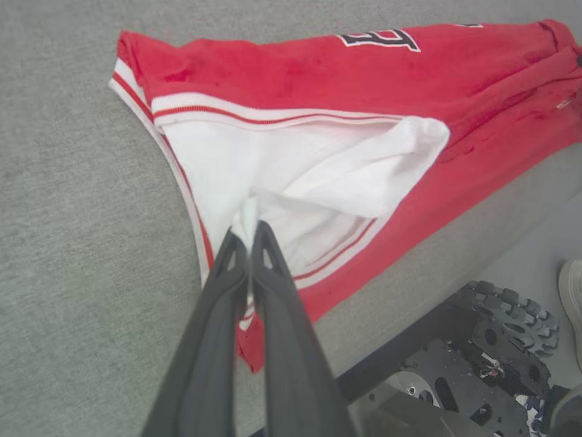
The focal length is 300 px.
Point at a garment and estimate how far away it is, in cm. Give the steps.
Position in the image: (441, 72)
Opposite edges: (359, 33), (366, 282)
Size in pixels = sqrt((366 - 359)^2 + (282 - 33)^2) = 249 px
Physical size ≈ 18.0 cm
Distance = focal length * physical size / size in pixels = 300 * 18.0 / 249 = 21.7 cm
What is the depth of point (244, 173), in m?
0.165
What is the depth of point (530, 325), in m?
0.491
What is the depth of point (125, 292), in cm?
15.2
